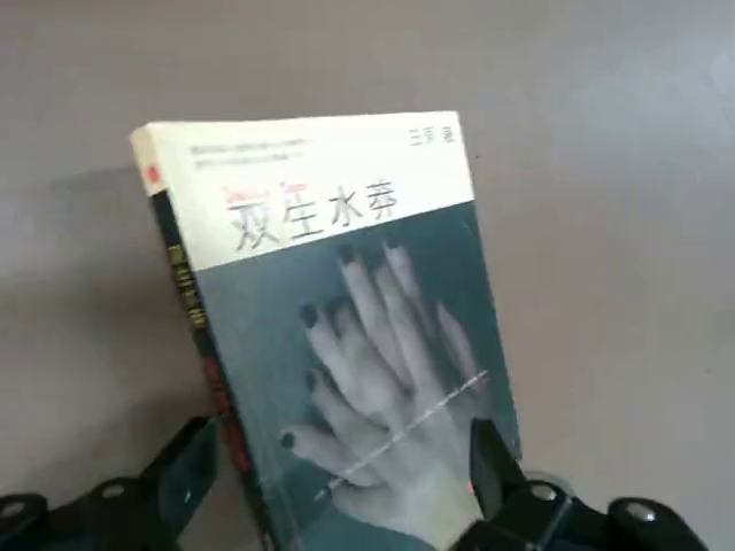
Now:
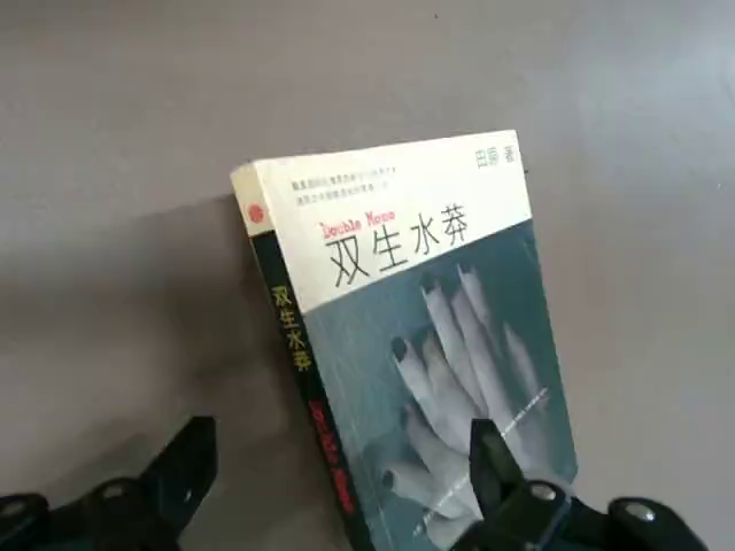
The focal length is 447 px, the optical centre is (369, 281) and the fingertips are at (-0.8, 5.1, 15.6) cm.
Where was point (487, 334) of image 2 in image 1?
[415, 310]
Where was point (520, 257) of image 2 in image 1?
[459, 238]
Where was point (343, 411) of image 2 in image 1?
[239, 369]
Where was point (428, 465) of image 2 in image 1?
[338, 432]
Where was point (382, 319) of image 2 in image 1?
[291, 285]
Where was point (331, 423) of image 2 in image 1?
[224, 380]
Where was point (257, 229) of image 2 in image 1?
[154, 189]
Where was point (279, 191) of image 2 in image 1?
[176, 153]
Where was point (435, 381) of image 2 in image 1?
[350, 350]
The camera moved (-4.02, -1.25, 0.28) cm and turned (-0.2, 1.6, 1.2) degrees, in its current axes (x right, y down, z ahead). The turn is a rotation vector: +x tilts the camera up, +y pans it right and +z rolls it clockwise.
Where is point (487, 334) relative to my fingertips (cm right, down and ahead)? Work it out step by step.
Same point in image 1: (415, 310)
Lens distortion: small
With the camera's turn undone = (415, 310) rotated by (0.2, -1.6, -1.2) degrees = (403, 308)
Parallax in x = 403 − 487 = -84 px
Pixels from centre = 403 − 369 = 34 px
Depth = (focal length × move right − pixels from centre × move ahead) / parallax = (447 × (-4.02) − 34 × 0.28) / (-84) = (-1796.94 − 9.52) / (-84) = -1806.46 / (-84) = 21.5 cm
Right of the camera = (x − centre x) × depth / focal length = (487 − 369) × 21.5 / 447 = 5.7 cm
Down from the camera = (y − centre y) × depth / focal length = (334 − 281) × 21.5 / 447 = 2.5 cm
From the fingertips = (right, down, depth) − fingertips = (5.7, 2.5, 21.5) − (-0.8, 5.1, 15.6) = (6.5, -2.6, 5.9) cm
Between the fingers? no
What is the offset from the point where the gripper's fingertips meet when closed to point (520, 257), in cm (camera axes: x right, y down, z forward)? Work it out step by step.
Same point in image 1: (459, 238)
Lens distortion: small
With the camera's turn undone = (459, 238) rotated by (0.2, -1.6, -1.2) degrees = (445, 235)
Parallax in x = 445 − 520 = -75 px
Pixels from centre = 445 − 369 = 76 px
Depth = (focal length × move right − pixels from centre × move ahead) / parallax = (447 × (-4.02) − 76 × 0.28) / (-75) = (-1796.94 − 21.28) / (-75) = -1818.22 / (-75) = 24.2 cm
Right of the camera = (x − centre x) × depth / focal length = (520 − 369) × 24.2 / 447 = 8.2 cm
Down from the camera = (y − centre y) × depth / focal length = (257 − 281) × 24.2 / 447 = -1.3 cm
From the fingertips = (right, down, depth) − fingertips = (8.2, -1.3, 24.2) − (-0.8, 5.1, 15.6) = (9.0, -6.4, 8.6) cm
Between the fingers? no
